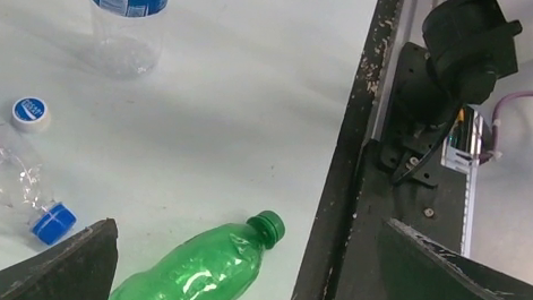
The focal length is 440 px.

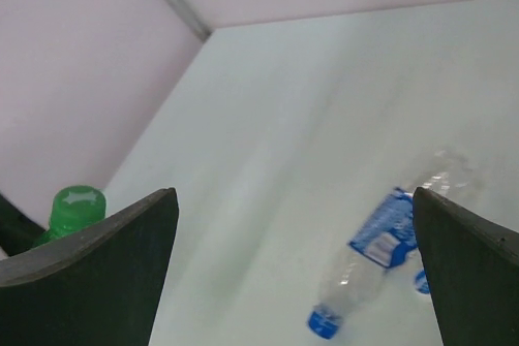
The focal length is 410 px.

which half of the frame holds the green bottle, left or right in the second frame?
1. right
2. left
2
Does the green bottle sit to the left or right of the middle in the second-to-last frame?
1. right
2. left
2
